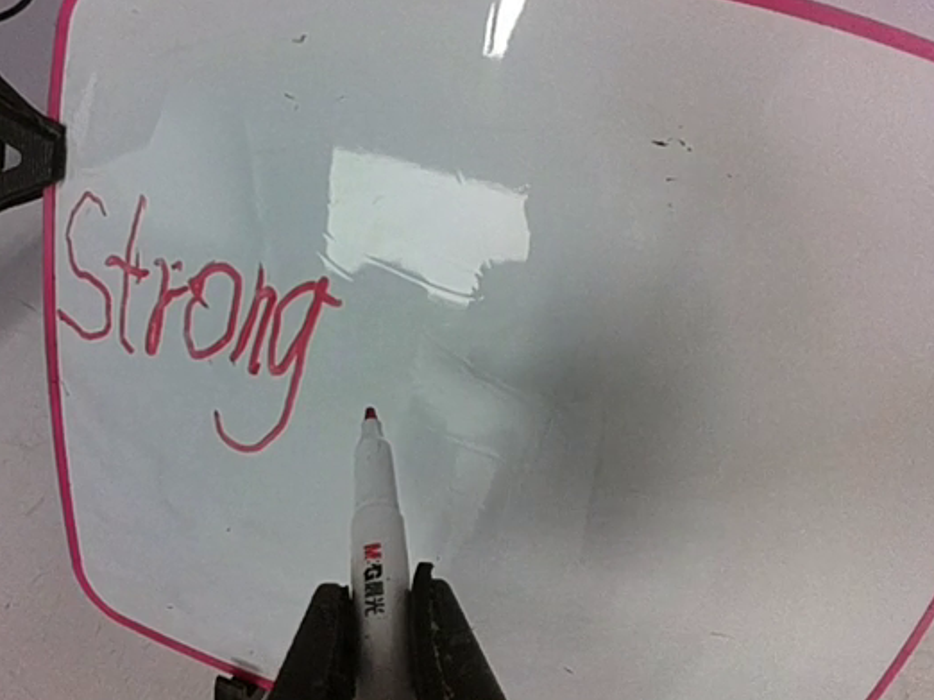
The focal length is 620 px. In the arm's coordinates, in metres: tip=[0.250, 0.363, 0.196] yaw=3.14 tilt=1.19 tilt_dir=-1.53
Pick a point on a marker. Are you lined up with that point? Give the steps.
Marker: pixel (376, 548)
Where the gripper would land, going straight down: (393, 604)
Error right in the picture ≈ -0.002 m
Error up in the picture ≈ 0.009 m
Picture right, in the arm's axes = (cos(yaw), sin(yaw)) = (cos(3.14), sin(3.14)) = (-1.000, 0.002)
Picture up, in the arm's axes = (-sin(yaw), cos(yaw)) = (-0.002, -1.000)
Move = error right × picture right + error up × picture up = -0.002 × (-1.000, 0.002) + 0.009 × (-0.002, -1.000) = (0.002, -0.009) m
Goal = tip + move = (0.250, 0.363) + (0.002, -0.009) = (0.252, 0.354) m
Distance to move = √(0.002² + (-0.009)²) = 0.009 m
Lined up (within 0.02 m)? 0.009 < 0.02, so yes
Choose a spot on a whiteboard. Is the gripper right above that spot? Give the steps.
Whiteboard: pixel (625, 317)
Where the gripper would land, going straight down: (393, 604)
Error right in the picture ≈ 0.063 m
Error up in the picture ≈ 0.078 m
Picture right, in the arm's axes = (cos(yaw), sin(yaw)) = (cos(3.14), sin(3.14)) = (-1.000, 0.002)
Picture up, in the arm's axes = (-sin(yaw), cos(yaw)) = (-0.002, -1.000)
Move = error right × picture right + error up × picture up = 0.063 × (-1.000, 0.002) + 0.078 × (-0.002, -1.000) = (-0.063, -0.078) m
Goal = tip + move = (0.250, 0.363) + (-0.063, -0.078) = (0.187, 0.285) m
Distance to move = √((-0.063)² + (-0.078)²) = 0.100 m
Lined up (within 0.02 m)? 0.100 ≥ 0.02, so no
